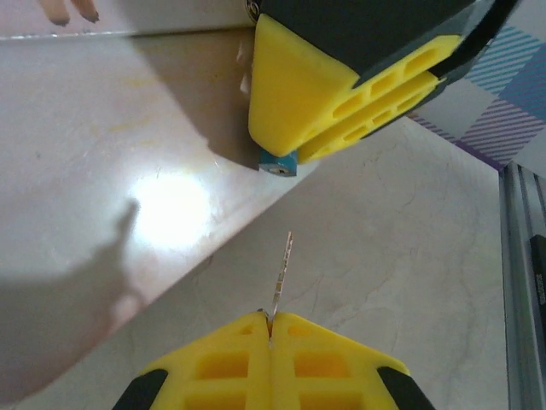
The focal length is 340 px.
Assess if pixel x=244, y=107 is at a larger distance from the camera than pixel x=337, y=237. Yes or no?
No

Find the distance between pixel x=269, y=14 and the camera. In millimeters, please.
83 millimeters

So how far away from us is pixel x=508, y=160 in this picture (millimeters)?
579 millimeters

What is the distance between pixel x=305, y=25 and pixel x=398, y=370, measured point to point (millimeters)?
78 millimeters

